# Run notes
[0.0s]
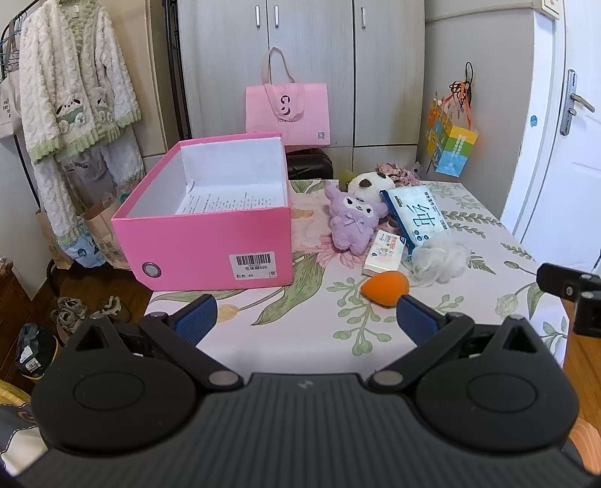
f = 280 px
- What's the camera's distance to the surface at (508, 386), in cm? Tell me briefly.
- Somewhere near 4.6 cm.
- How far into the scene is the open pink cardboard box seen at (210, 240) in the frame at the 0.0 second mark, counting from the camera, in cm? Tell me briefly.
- About 28.2 cm from the camera.
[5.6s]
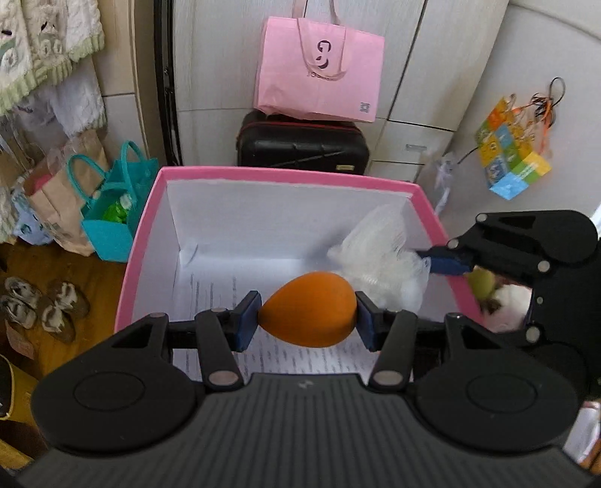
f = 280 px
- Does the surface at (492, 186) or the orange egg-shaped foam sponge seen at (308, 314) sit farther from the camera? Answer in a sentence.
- The surface at (492, 186) sits farther back.
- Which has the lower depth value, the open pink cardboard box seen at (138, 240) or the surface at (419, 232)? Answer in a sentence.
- It's the open pink cardboard box seen at (138, 240).
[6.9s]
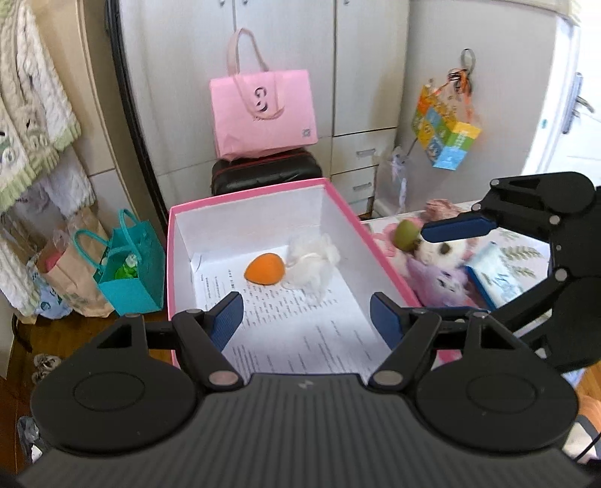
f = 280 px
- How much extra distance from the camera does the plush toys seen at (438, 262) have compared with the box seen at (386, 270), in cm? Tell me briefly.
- Close to 8.2 cm.
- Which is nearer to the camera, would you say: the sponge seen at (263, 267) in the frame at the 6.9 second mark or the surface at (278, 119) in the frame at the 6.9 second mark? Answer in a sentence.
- The nearer one is the sponge seen at (263, 267) in the frame at the 6.9 second mark.
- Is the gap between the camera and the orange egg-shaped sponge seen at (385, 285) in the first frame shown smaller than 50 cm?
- Yes.
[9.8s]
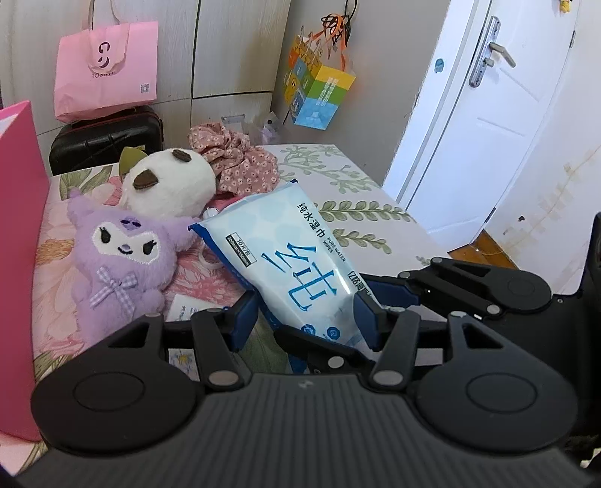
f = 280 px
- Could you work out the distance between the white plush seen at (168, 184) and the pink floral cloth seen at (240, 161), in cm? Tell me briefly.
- About 9.7 cm.
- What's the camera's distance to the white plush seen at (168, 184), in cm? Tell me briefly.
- Looks like 19.0 cm.
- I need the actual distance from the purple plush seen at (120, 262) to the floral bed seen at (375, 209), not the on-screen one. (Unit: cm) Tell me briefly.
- Roughly 26.6 cm in a straight line.
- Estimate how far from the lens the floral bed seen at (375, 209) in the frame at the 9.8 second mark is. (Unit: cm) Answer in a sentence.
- Its depth is about 31.9 cm.
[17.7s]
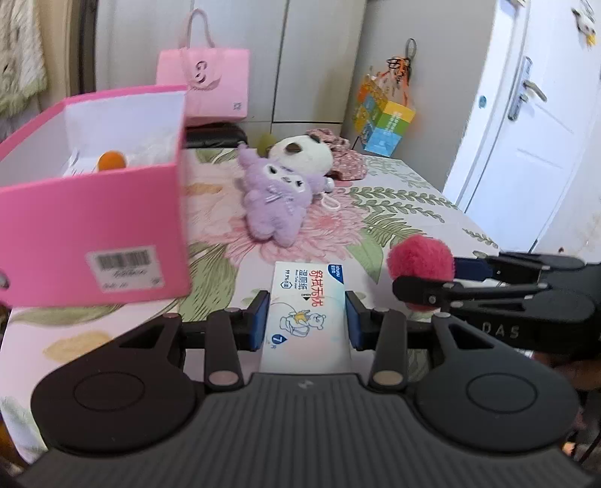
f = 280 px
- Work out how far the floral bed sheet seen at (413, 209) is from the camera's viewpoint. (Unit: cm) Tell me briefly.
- Estimated at 36.9 cm.
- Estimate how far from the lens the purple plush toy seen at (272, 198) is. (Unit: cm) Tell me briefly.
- 25.6 cm.
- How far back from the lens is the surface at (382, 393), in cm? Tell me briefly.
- 5.7 cm, roughly.
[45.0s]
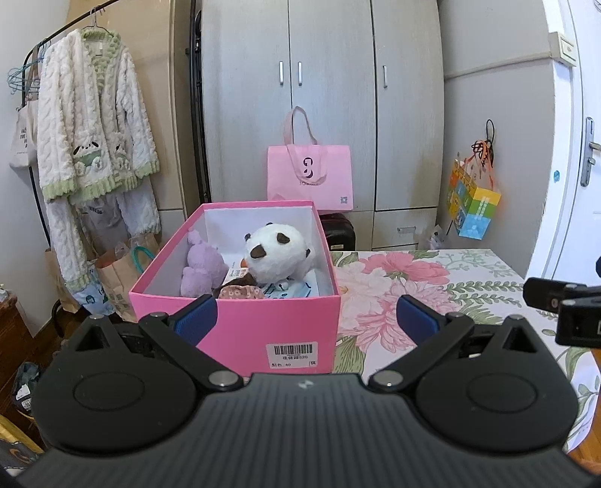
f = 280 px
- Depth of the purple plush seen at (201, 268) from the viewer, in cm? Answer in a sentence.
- The camera is 38.4 cm from the purple plush seen at (201, 268).
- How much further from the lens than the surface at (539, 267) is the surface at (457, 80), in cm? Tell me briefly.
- by 33.2 cm
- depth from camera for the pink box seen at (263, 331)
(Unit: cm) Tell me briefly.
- Estimated at 24.4 cm.
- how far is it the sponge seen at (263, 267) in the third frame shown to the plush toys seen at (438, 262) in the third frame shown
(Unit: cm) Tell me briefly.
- Just about 22.9 cm.
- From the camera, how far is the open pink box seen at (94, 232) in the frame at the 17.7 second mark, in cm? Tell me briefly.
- About 13.3 cm from the camera.
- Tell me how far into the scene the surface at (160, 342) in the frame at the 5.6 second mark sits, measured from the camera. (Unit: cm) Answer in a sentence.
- The camera is 7.4 cm from the surface at (160, 342) in the frame at the 5.6 second mark.
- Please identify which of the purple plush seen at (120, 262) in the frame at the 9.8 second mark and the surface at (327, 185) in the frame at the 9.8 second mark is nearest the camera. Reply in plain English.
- The purple plush seen at (120, 262) in the frame at the 9.8 second mark, it seems.
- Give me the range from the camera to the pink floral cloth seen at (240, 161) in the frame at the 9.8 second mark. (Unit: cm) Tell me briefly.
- 27.2 cm.
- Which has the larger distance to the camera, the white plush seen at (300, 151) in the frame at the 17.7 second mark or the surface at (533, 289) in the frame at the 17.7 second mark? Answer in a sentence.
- The white plush seen at (300, 151) in the frame at the 17.7 second mark is more distant.
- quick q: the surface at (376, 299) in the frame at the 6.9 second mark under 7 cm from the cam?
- No.
